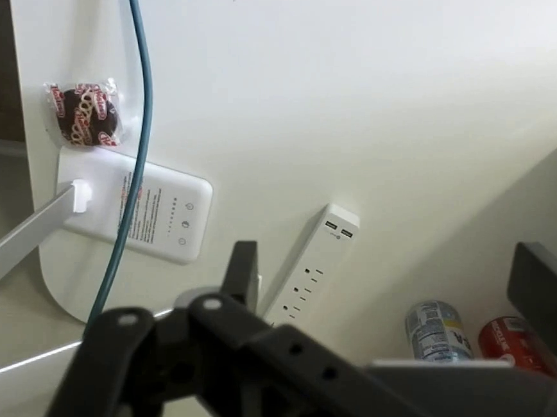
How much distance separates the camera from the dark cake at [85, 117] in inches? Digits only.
20.2
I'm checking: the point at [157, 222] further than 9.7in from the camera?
yes
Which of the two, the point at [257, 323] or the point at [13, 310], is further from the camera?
point at [13, 310]
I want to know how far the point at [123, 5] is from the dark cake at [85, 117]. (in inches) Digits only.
4.8
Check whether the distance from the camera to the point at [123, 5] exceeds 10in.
yes
